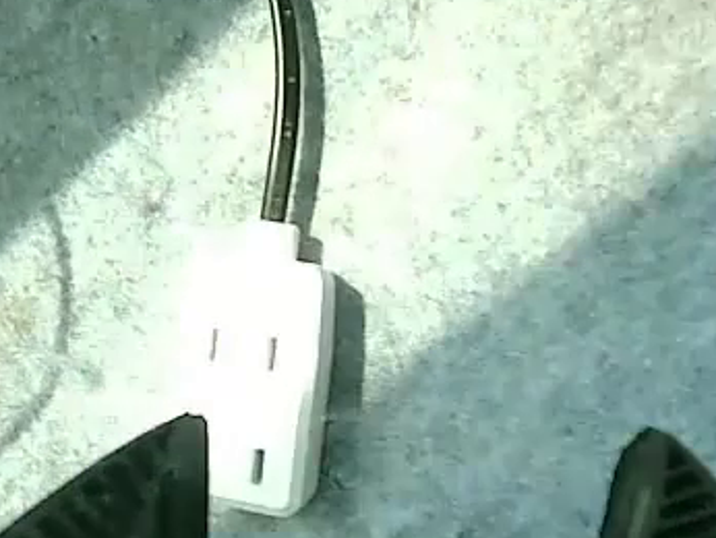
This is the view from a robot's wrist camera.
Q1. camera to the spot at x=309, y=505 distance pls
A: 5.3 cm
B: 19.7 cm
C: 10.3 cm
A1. B

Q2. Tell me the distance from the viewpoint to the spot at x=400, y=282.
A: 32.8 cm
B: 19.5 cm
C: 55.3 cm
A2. B

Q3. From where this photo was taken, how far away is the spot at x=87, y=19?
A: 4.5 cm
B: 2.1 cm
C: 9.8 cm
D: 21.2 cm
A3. D

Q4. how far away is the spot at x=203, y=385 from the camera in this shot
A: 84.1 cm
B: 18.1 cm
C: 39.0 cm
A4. B

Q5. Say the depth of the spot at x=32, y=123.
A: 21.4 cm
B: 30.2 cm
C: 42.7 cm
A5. A

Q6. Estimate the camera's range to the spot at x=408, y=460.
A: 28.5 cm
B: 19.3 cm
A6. B

